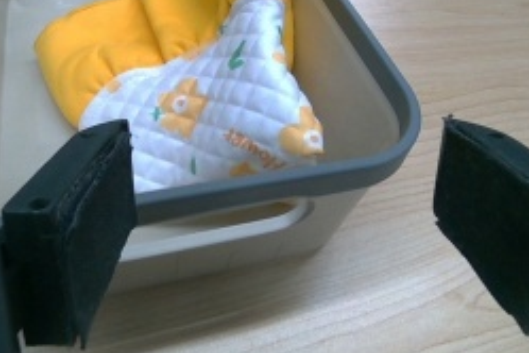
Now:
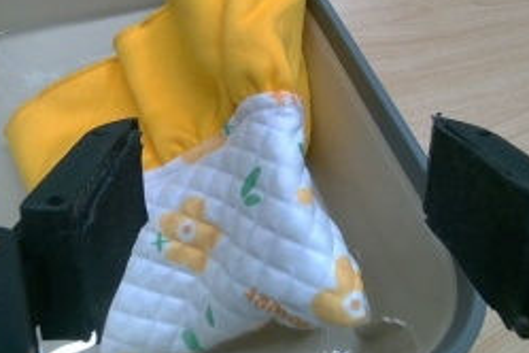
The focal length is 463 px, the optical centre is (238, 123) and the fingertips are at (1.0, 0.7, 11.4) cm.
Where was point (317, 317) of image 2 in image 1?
[282, 150]
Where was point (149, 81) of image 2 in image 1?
[161, 4]
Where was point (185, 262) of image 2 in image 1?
[177, 129]
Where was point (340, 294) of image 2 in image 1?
[302, 130]
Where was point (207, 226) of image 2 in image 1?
[197, 99]
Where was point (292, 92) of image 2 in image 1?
out of view
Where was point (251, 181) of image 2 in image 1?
[237, 52]
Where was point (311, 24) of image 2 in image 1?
out of view
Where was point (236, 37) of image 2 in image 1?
out of view
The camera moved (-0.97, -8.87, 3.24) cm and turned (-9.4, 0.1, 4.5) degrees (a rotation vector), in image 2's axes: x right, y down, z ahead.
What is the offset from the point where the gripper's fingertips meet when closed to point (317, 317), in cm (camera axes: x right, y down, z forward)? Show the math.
Same point in image 1: (282, 150)
Lens distortion: small
Without the rotation = (282, 150) rotated by (9.4, -0.1, -4.5) degrees = (280, 70)
Shift in y = 70 - 317 = -247 px
Pixels from centre = 70 - 123 = -53 px
Depth = (focal length * move down - pixels from centre * move ahead) / shift = (463 * (-8.87) - (-53) * 3.24) / (-247) = (-4106.81 - (-171.72)) / (-247) = -3935.09 / (-247) = 15.9 cm
Right of the camera = (x - centre x) * depth / focal length = (317 - 238) * 15.9 / 463 = 2.7 cm
Down from the camera = (y - centre y) * depth / focal length = (317 - 123) * 15.9 / 463 = 6.7 cm
From the fingertips = (right, down, depth) - fingertips = (2.7, 6.7, 15.9) - (1.0, 0.7, 11.4) = (1.7, 6.0, 4.5) cm
If I closed now, would that point be between the fingertips? no
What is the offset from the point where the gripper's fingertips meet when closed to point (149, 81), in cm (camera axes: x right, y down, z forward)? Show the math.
Same point in image 1: (161, 4)
Lens distortion: small
Without the rotation = (161, 4) rotated by (9.4, -0.1, -4.5) degrees = (143, -74)
Shift in y = -74 - 81 = -155 px
Pixels from centre = -74 - 123 = -197 px
Depth = (focal length * move down - pixels from centre * move ahead) / shift = (463 * (-8.87) - (-197) * 3.24) / (-155) = (-4106.81 - (-638.28)) / (-155) = -3468.53 / (-155) = 22.4 cm
Right of the camera = (x - centre x) * depth / focal length = (149 - 238) * 22.4 / 463 = -4.3 cm
Down from the camera = (y - centre y) * depth / focal length = (81 - 123) * 22.4 / 463 = -2.0 cm
From the fingertips = (right, down, depth) - fingertips = (-4.3, -2.0, 22.4) - (1.0, 0.7, 11.4) = (-5.3, -2.7, 11.0) cm
If I closed now, would that point be between the fingertips? no
